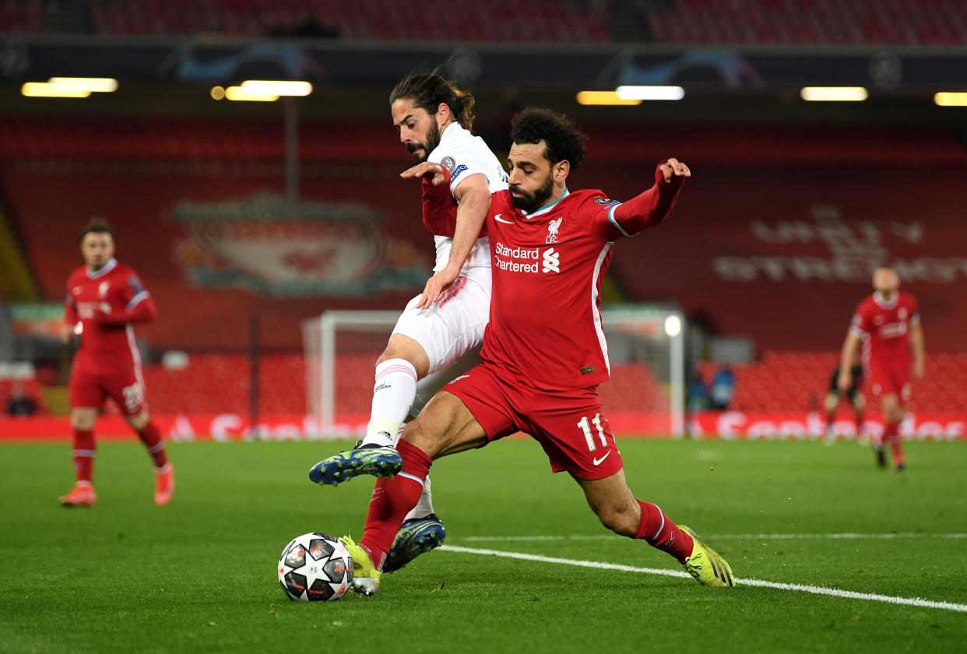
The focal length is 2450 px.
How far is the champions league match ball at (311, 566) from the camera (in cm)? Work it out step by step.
Opposite edges: (277, 567), (353, 567)
Real span ≈ 27.5 cm
Span in pixels = 353 − 277 = 76 px
Distance = focal length × real span / span in pixels = 2450 × 27.5 / 76 = 886.5 cm
